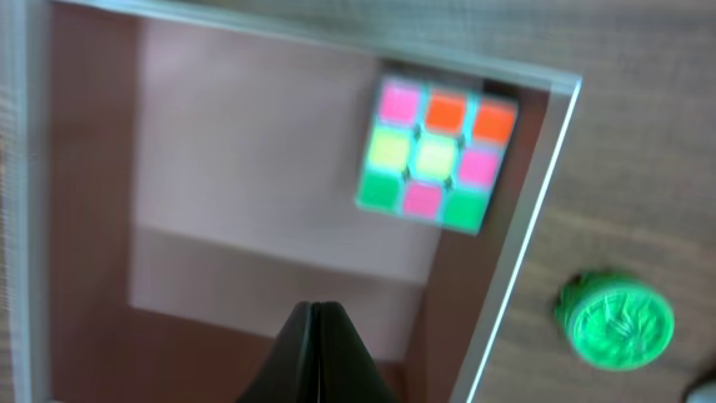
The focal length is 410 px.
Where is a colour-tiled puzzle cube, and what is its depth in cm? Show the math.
Position in the image: (439, 135)
Endpoints: (369, 138), (499, 169)
Apparent size = sqrt((499 - 369)^2 + (169 - 138)^2) = 134 px
Real size ≈ 5.5 cm
Depth = focal length * real size / apparent size = 410 * 5.5 / 134 = 16.8 cm
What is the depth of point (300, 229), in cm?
24.7
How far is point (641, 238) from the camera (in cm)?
22.9
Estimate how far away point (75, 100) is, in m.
0.18
